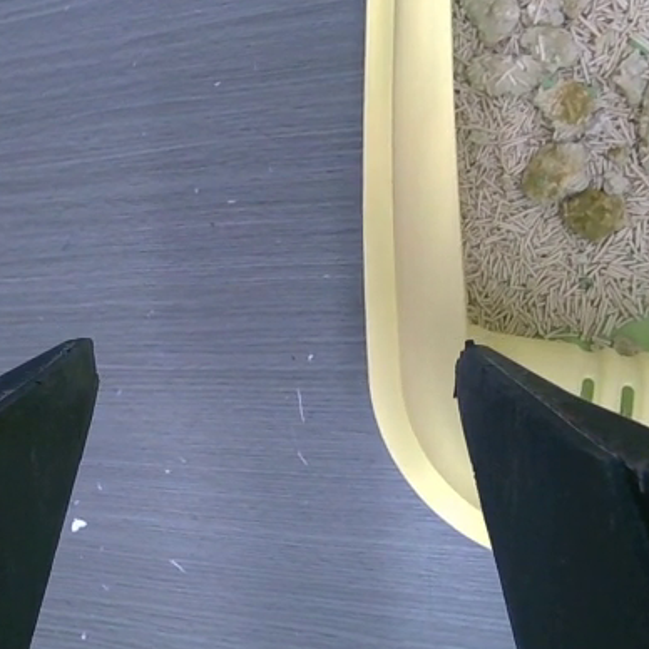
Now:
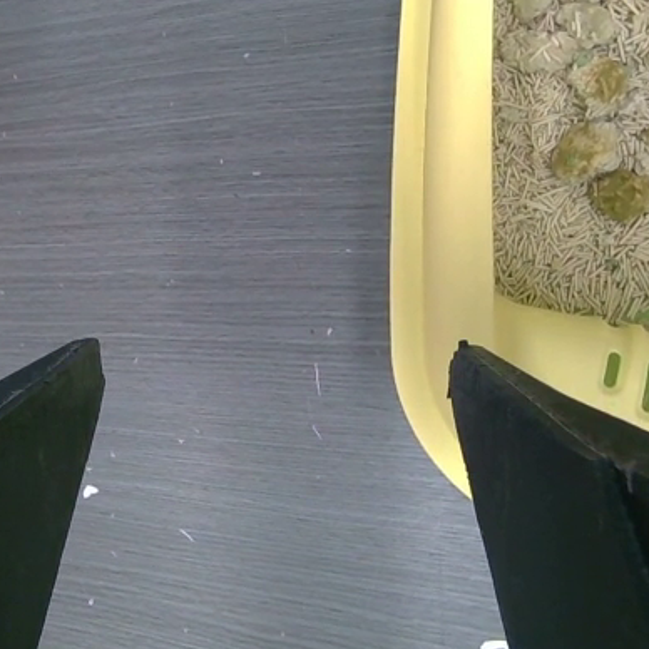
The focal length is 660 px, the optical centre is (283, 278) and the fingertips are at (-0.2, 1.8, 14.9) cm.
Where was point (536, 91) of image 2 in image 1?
[504, 113]
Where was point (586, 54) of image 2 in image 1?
[551, 76]
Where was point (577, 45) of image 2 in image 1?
[542, 68]
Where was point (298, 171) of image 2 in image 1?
[273, 198]
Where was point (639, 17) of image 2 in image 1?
[601, 39]
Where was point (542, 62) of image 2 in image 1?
[509, 86]
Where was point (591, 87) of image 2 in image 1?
[557, 110]
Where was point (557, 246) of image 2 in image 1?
[531, 266]
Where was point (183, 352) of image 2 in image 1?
[165, 382]
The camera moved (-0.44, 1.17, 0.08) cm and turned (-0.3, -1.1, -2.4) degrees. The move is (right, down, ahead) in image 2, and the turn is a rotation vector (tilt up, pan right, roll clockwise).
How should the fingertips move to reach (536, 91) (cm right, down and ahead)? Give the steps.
Match in image 1: (504, 113)
Lens distortion: small
With the camera's turn undone = (504, 113) rotated by (0.3, 1.1, 2.4) degrees = (525, 118)
Parallax in y = 118 - 91 = 27 px
Pixels from centre = 118 - 278 = -160 px
Depth = (focal length * move down - pixels from centre * move ahead) / parallax = (660 * 1.17 - (-160) * 0.08) / 27 = (772.2 - (-12.8)) / 27 = 785 / 27 = 29.1 cm
Right of the camera = (x - centre x) * depth / focal length = (536 - 283) * 29.1 / 660 = 11.2 cm
Down from the camera = (y - centre y) * depth / focal length = (91 - 278) * 29.1 / 660 = -8.2 cm
Offset = (right, down, depth) - fingertips = (11.2, -8.2, 29.1) - (-0.2, 1.8, 14.9) = (11.4, -10.0, 14.2) cm
Would closing now pinch that exact spot? no
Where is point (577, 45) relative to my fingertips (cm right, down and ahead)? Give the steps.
Match in image 1: (542, 68)
Lens distortion: small
With the camera's turn undone = (542, 68) rotated by (0.3, 1.1, 2.4) degrees = (566, 74)
Parallax in y = 74 - 45 = 29 px
Pixels from centre = 74 - 278 = -204 px
Depth = (focal length * move down - pixels from centre * move ahead) / parallax = (660 * 1.17 - (-204) * 0.08) / 29 = (772.2 - (-16.32)) / 29 = 788.52 / 29 = 27.2 cm
Right of the camera ~ 12.3 cm
Down from the camera ~ -9.7 cm
Offset = (right, down, depth) - fingertips = (12.3, -9.7, 27.2) - (-0.2, 1.8, 14.9) = (12.5, -11.5, 12.3) cm
Would closing now pinch that exact spot? no
